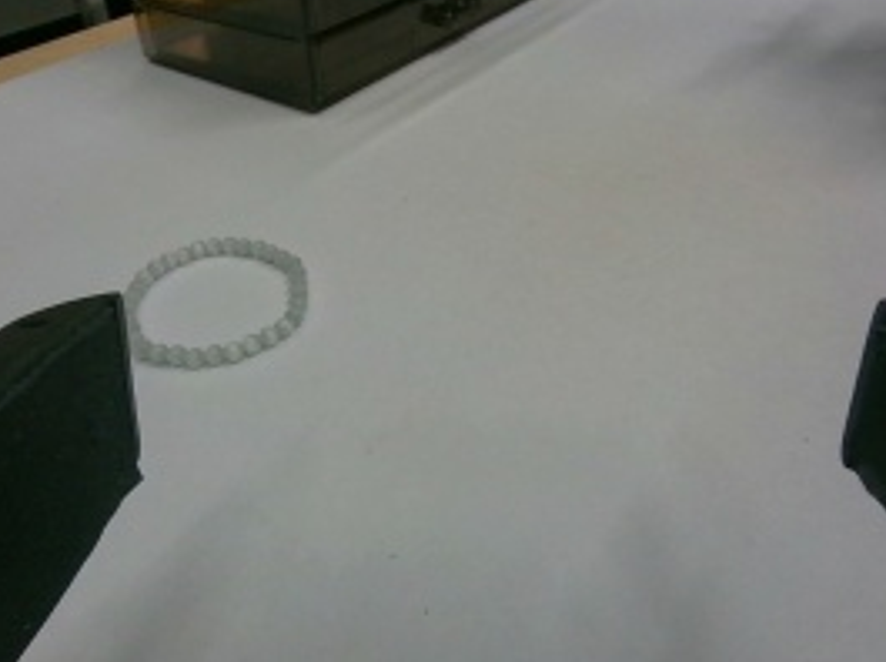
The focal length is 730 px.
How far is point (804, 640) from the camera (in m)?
0.148
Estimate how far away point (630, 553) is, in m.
0.164
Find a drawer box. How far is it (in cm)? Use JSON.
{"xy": [299, 68], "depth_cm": 34.2}
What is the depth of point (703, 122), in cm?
33.4
